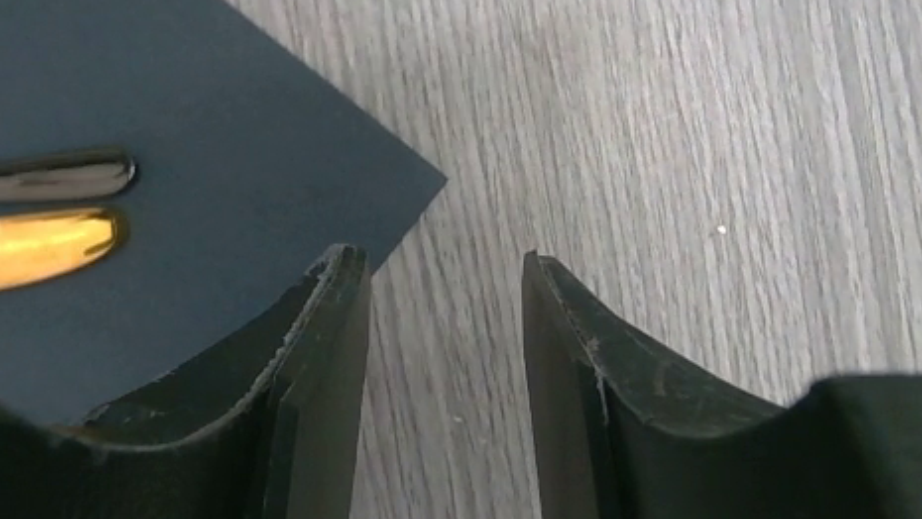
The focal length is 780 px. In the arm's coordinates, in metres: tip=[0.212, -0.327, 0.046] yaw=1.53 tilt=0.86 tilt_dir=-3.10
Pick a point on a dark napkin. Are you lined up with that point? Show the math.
Dark napkin: at (8, 22)
Spot straight below the gripper: (459, 251)
Gap right in the image ≈ -0.107 m
Gap up in the image ≈ 0.055 m
Image right, in the arm's axes = (cos(yaw), sin(yaw)) = (cos(1.53), sin(1.53)) = (0.041, 0.999)
Image up, in the arm's axes = (-sin(yaw), cos(yaw)) = (-0.999, 0.041)
Move = gap right × image right + gap up × image up = -0.107 × (0.041, 0.999) + 0.055 × (-0.999, 0.041) = (-0.059, -0.105) m
New position = tip + move = (0.212, -0.327) + (-0.059, -0.105) = (0.153, -0.432) m
Distance to move = √((-0.059)² + (-0.105)²) = 0.120 m
Lined up (within 0.02 m)? 0.120 ≥ 0.02, so no
